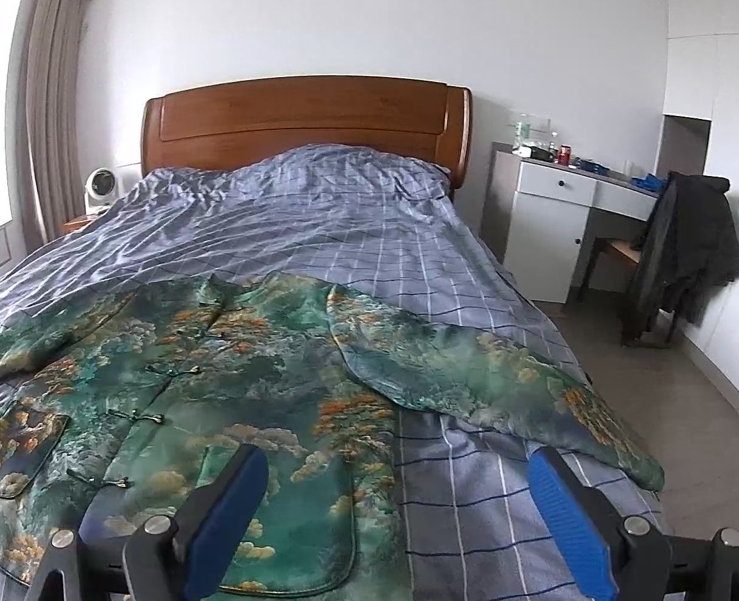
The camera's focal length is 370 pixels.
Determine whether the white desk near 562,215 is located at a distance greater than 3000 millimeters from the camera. nope
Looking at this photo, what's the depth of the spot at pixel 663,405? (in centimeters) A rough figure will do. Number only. 115
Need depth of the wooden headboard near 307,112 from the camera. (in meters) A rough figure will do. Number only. 1.73
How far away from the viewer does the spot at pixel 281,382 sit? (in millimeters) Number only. 417
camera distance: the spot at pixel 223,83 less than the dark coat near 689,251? nope
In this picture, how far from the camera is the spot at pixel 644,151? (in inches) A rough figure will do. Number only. 71
